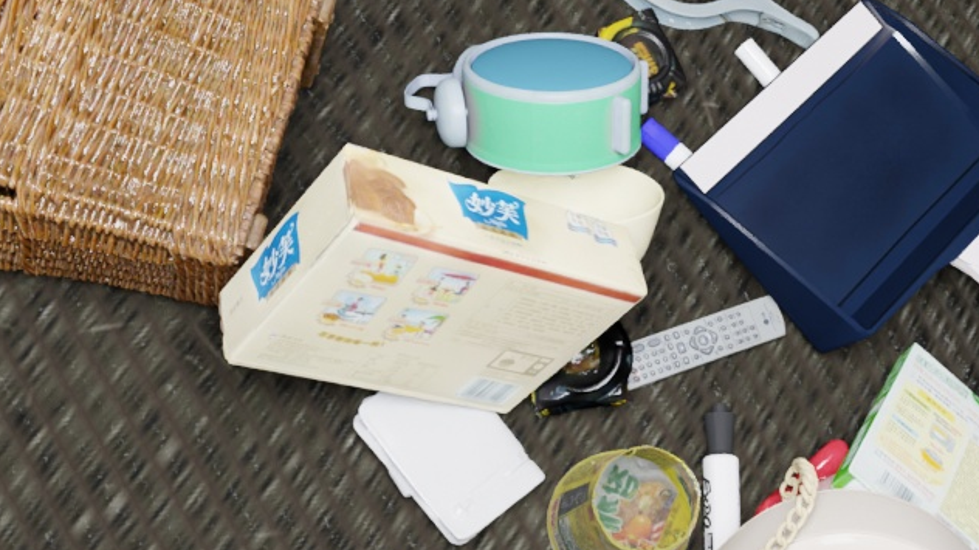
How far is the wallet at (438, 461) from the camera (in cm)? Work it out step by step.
Opposite edges: (366, 397), (478, 534)
Physical size ≈ 11.8 cm
Size in pixels = √((478 − 366)² + (534 − 397)²) = 177 px
Focal length ≈ 1420 px
Depth = focal length × physical size / size in pixels = 1420 × 11.8 / 177 = 94.7 cm
